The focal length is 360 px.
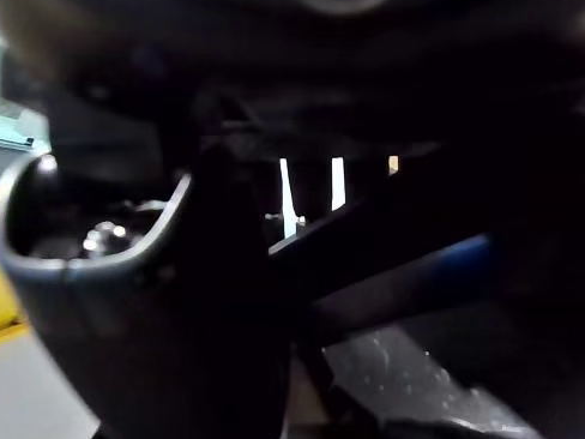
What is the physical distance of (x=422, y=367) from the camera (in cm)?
8.2

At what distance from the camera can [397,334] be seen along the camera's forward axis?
86 mm

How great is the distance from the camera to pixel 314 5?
0.141ft

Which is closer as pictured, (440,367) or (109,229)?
(109,229)

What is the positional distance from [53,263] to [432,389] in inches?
3.04

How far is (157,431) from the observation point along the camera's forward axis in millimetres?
52

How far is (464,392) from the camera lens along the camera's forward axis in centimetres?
7.2

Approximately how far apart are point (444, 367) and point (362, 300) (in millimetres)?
23

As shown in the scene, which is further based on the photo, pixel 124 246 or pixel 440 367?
pixel 440 367

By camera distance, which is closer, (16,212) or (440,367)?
(16,212)

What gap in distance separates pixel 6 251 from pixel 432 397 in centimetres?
8.3

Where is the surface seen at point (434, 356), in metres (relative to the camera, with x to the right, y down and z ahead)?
(0.033, 0.032, 0.081)

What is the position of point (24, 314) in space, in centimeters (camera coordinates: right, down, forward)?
(-3.5, 1.2, 4.7)

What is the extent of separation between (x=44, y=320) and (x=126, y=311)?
1.1 centimetres

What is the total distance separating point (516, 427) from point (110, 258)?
0.221 feet

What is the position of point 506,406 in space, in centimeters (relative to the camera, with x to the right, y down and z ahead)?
(3.7, 3.2, 5.9)

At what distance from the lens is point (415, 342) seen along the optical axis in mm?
84

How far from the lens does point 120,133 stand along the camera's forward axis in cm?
4.9

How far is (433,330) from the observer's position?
8.0 cm

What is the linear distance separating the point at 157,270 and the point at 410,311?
59 millimetres

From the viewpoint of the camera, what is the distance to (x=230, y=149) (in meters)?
0.06
